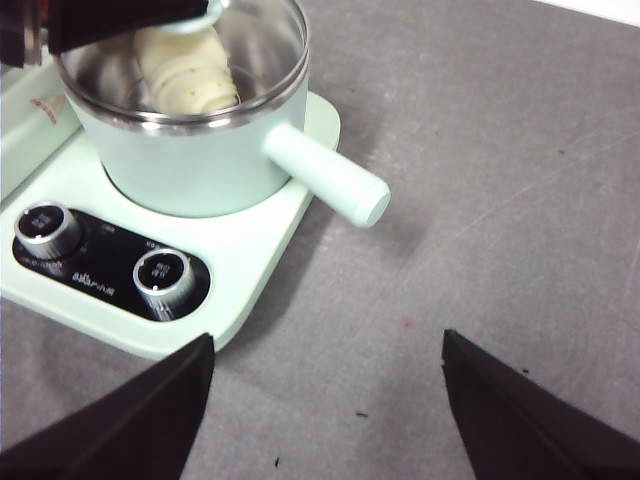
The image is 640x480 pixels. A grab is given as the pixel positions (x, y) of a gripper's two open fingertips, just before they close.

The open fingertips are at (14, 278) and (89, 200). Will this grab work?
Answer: No

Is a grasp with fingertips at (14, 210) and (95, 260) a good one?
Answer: Yes

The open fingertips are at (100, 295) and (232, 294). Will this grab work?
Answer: Yes

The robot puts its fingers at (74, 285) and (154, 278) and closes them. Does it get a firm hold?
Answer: No

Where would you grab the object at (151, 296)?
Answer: [[130, 284], [207, 280]]

